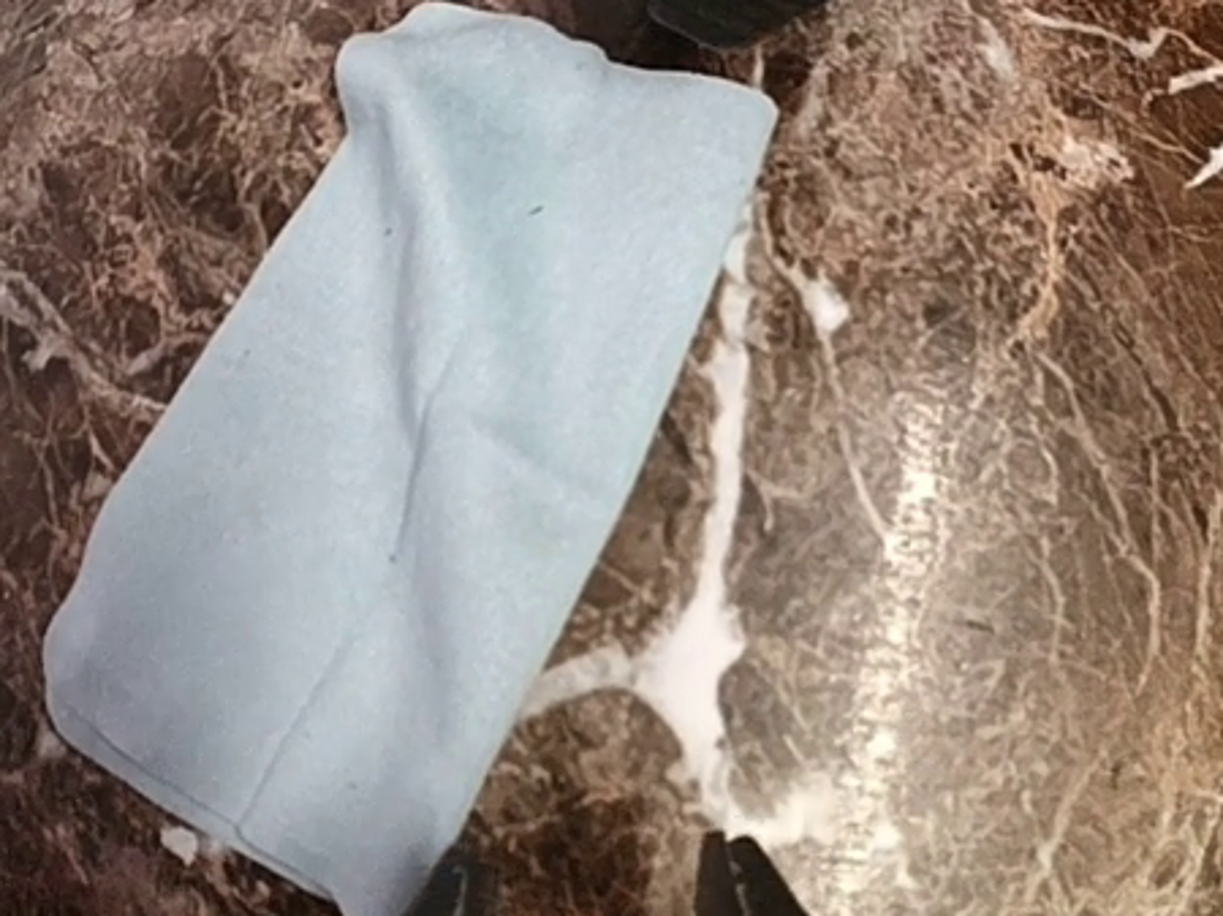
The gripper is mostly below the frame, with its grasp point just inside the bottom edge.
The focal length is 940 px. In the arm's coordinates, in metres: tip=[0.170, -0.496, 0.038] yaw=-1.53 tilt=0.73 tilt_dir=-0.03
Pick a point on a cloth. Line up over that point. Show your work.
Cloth: pixel (346, 544)
Spot straight below the gripper: (591, 842)
Offset right in the picture ≈ -0.033 m
Offset up in the picture ≈ 0.041 m
Picture right, in the arm's axes = (cos(yaw), sin(yaw)) = (cos(-1.53), sin(-1.53)) = (0.041, -0.999)
Picture up, in the arm's axes = (-sin(yaw), cos(yaw)) = (0.999, 0.041)
Move = offset right × picture right + offset up × picture up = -0.033 × (0.041, -0.999) + 0.041 × (0.999, 0.041) = (0.040, 0.035) m
Goal = tip + move = (0.170, -0.496) + (0.040, 0.035) = (0.210, -0.461) m
Distance to move = √(0.040² + 0.035²) = 0.053 m
Lined up already (within 0.02 m)? 0.053 ≥ 0.02, so no
